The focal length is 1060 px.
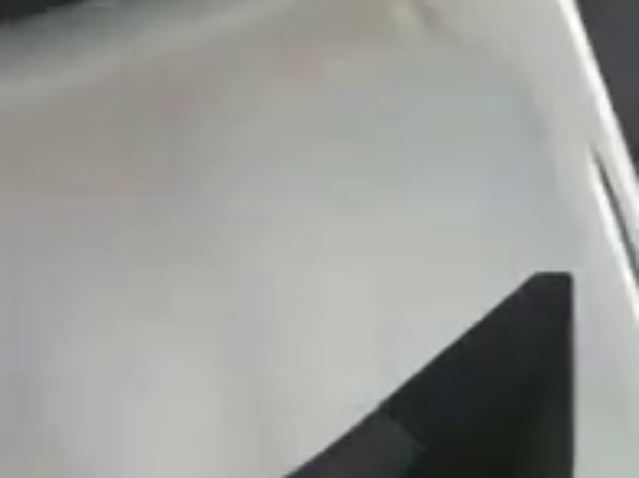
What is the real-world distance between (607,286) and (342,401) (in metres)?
0.06

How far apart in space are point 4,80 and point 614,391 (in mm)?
133

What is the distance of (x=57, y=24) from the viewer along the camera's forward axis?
0.22 m

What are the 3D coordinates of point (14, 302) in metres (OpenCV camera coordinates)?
(-0.056, 0.011, 0.226)

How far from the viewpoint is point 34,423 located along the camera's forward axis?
0.742 feet

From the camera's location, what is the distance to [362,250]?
21.2 cm

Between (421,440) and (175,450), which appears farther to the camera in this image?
(175,450)

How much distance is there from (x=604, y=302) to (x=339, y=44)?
0.238ft

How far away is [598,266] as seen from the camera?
0.669ft

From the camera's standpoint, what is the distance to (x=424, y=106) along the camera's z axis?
0.682 ft

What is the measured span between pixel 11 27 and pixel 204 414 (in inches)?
3.33

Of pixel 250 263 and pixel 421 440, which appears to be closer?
pixel 421 440

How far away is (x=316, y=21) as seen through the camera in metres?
0.21

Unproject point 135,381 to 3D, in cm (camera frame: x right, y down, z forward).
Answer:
(-3.3, 2.7, 22.2)

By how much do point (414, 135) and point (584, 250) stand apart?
0.132 ft

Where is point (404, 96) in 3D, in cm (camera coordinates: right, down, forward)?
(1.7, -2.8, 20.8)

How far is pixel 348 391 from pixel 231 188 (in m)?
0.04

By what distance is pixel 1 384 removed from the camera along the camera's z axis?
22.7cm

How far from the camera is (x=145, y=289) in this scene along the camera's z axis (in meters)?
0.22

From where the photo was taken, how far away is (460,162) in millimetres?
207
